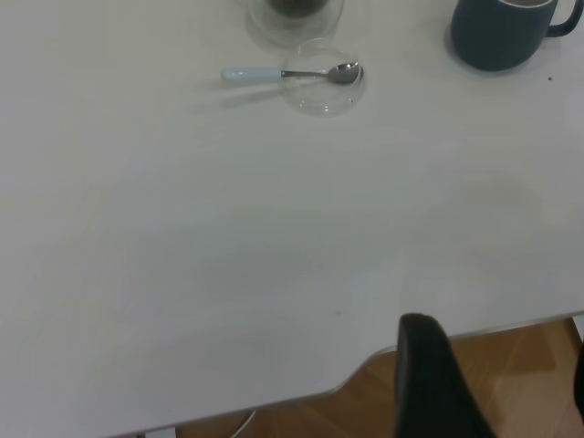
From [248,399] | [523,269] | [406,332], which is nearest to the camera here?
[406,332]

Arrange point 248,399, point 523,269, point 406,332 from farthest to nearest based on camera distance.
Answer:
point 523,269 → point 248,399 → point 406,332

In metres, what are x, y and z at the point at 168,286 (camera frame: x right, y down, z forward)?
(-0.115, 0.054, 0.495)

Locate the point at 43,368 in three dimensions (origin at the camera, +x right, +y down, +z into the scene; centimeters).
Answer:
(-21.0, 11.8, 46.5)

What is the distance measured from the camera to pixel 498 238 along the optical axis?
0.52 metres

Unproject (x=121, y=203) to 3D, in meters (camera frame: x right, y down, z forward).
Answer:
(-0.165, -0.020, 0.527)

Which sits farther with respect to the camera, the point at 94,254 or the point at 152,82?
the point at 152,82

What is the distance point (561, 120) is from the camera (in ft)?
1.89

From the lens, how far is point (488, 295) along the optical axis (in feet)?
1.64

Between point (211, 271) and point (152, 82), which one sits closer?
point (211, 271)

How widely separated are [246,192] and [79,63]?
233mm

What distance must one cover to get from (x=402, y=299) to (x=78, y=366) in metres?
0.28

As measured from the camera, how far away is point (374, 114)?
1.884ft

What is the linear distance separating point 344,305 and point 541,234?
19.8 centimetres

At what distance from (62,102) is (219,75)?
160mm

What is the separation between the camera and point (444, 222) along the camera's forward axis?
527mm

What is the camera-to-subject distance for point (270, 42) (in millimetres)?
609

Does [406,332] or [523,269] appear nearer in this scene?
[406,332]

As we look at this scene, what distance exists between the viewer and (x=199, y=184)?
0.54 meters

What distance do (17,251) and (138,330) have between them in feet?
0.44

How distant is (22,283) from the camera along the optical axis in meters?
0.49

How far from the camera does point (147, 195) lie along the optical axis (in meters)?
0.53

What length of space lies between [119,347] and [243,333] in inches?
4.09
